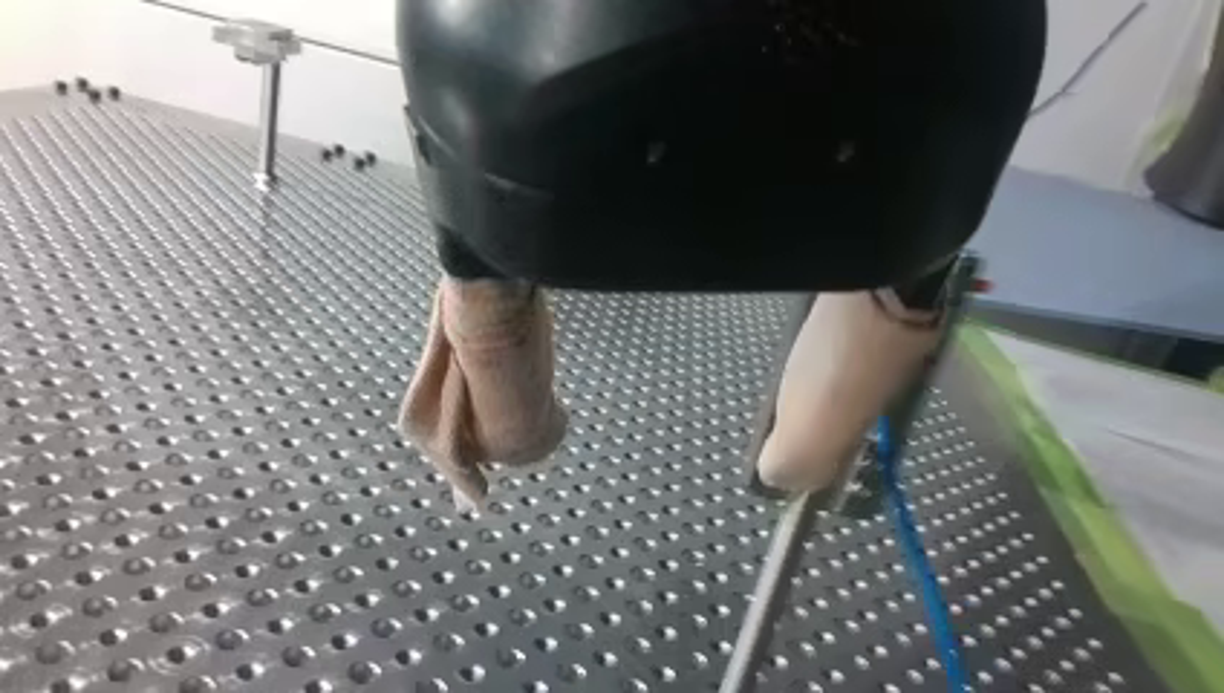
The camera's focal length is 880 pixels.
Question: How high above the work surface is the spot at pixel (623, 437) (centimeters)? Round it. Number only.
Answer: 0

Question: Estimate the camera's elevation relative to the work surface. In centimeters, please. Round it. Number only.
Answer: 20

